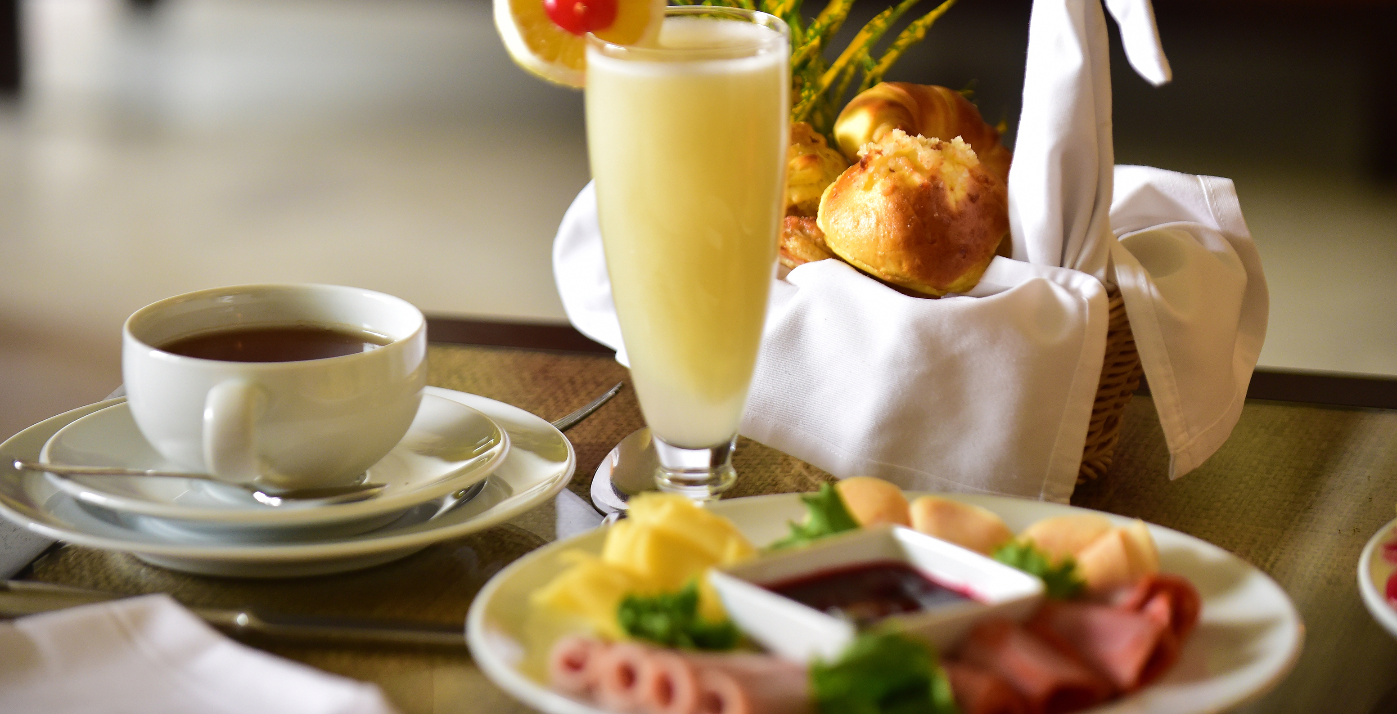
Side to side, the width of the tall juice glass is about 6 cm.
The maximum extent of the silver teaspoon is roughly 12 cm.
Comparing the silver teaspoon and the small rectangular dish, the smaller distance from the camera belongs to the small rectangular dish.
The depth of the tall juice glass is 67 cm.
